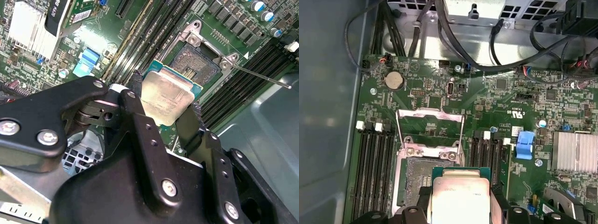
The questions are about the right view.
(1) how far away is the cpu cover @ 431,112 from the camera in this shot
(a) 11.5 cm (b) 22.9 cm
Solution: (b)
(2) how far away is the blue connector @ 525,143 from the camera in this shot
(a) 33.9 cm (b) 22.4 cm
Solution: (b)
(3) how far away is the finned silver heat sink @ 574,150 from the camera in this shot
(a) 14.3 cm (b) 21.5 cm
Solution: (b)
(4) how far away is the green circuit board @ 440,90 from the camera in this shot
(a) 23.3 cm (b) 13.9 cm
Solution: (a)
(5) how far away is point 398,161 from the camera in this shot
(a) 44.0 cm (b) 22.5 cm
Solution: (b)
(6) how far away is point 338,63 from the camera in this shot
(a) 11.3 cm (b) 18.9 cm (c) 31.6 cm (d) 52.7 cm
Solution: (b)
